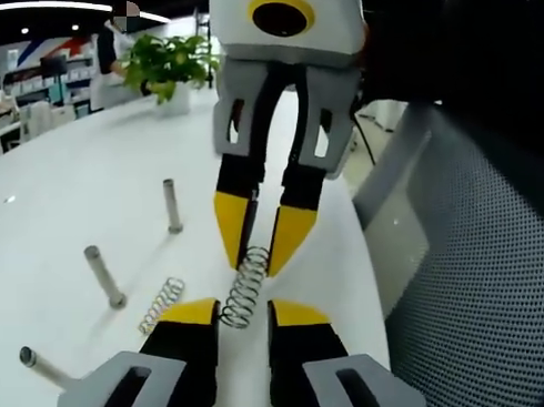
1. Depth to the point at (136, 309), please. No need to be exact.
Seen from the camera, the point at (136, 309) lies at a depth of 15 cm.
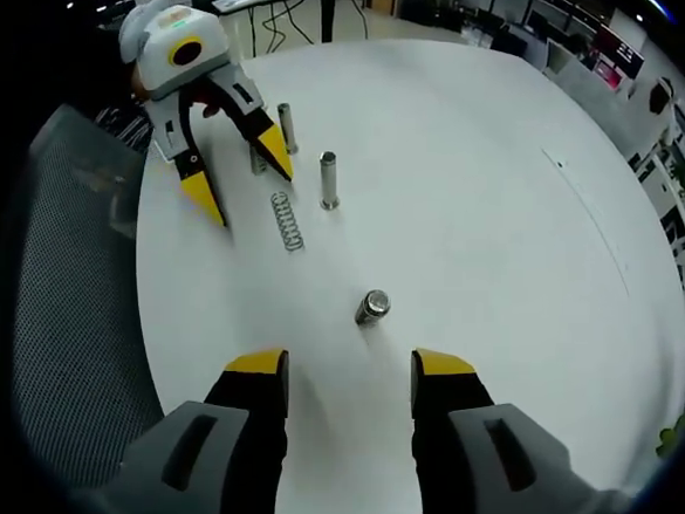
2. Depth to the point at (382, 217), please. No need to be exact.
Seen from the camera, the point at (382, 217) lies at a depth of 21 cm.
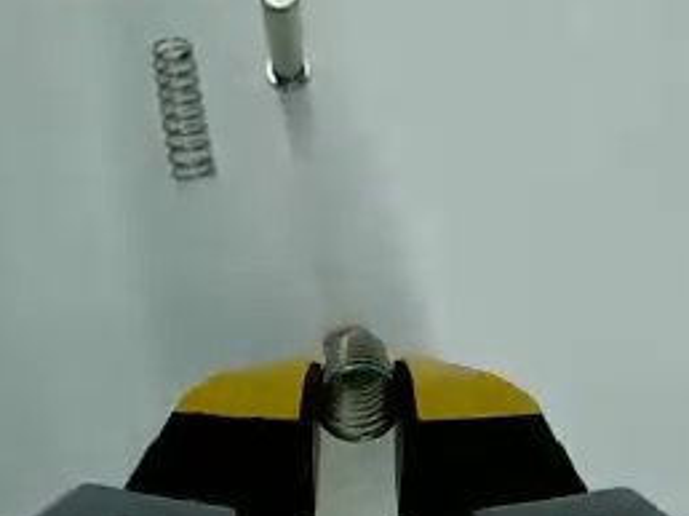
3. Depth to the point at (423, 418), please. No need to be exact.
Seen from the camera, the point at (423, 418) lies at a depth of 9 cm.
